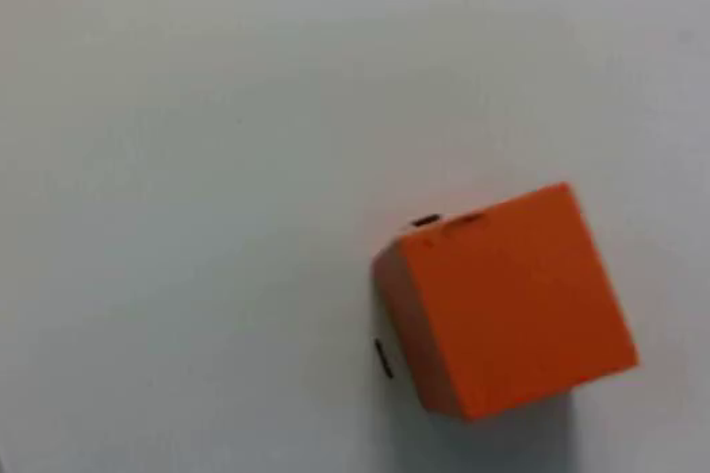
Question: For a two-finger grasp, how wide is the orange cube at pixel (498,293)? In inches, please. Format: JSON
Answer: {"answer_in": 2.6}

